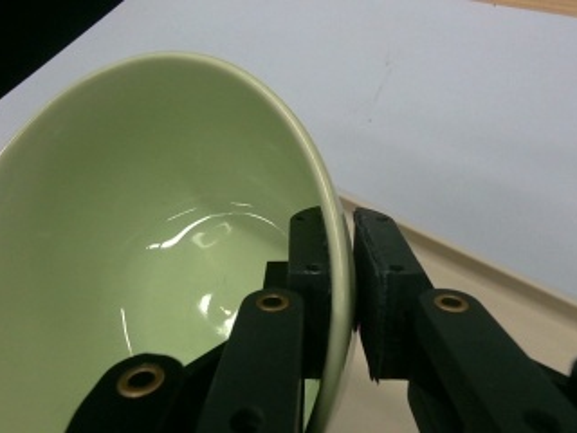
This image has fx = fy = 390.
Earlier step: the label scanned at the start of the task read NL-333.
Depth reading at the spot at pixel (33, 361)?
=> 11.6 cm.
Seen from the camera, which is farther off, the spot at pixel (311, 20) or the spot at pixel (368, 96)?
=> The spot at pixel (311, 20).
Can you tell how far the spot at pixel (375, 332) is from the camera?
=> 7.4 cm.
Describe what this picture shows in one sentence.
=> A black gripper has its two fingers on either side of the rim of a shiny light green bowl, with a pale surface behind it.
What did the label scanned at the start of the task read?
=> The label read NL-333.
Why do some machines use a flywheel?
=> A flywheel stores rotational energy and helps keep the machine's speed steady.
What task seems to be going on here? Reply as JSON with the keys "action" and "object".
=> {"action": "gripping by the rim", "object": "bowl"}
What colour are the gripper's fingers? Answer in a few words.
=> Black, with brass-coloured rings
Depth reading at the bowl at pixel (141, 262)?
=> 14.2 cm.
